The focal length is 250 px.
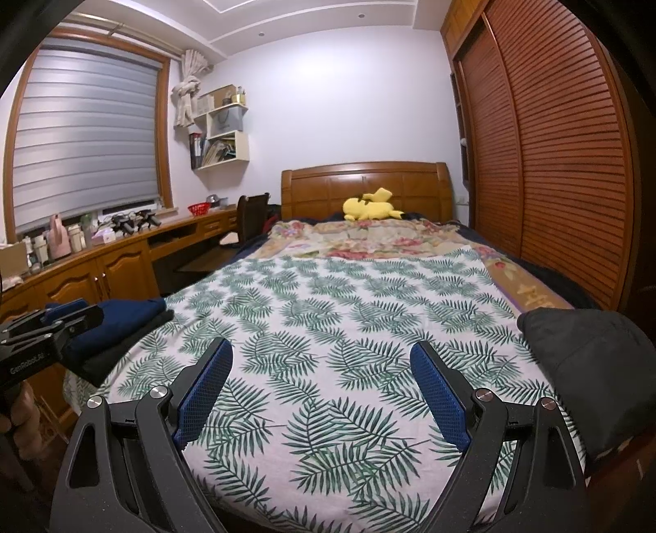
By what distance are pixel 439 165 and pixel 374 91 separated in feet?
2.875

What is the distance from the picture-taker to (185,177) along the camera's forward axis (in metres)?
1.980

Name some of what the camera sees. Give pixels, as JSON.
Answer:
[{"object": "dark grey garment", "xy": [591, 361]}]

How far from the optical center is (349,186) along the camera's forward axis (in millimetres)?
1993

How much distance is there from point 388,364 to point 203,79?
3.065 m

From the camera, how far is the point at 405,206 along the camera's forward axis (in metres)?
1.909

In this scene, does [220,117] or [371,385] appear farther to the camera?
[220,117]

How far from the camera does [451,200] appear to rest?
73.15 inches

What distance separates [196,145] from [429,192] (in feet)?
7.039

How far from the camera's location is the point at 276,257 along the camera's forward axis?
1.241 meters

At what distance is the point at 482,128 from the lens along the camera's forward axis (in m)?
1.174

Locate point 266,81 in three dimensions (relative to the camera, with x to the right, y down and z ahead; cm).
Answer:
(-53.0, -184.0, 187.4)

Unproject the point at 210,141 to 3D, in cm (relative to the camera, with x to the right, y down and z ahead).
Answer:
(-103.7, -123.0, 197.3)

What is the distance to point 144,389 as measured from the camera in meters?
0.359

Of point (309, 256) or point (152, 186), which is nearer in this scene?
point (309, 256)

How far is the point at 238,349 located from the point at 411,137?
2097 mm

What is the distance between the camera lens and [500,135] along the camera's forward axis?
95.4 centimetres

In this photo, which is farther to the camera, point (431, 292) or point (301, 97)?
point (301, 97)
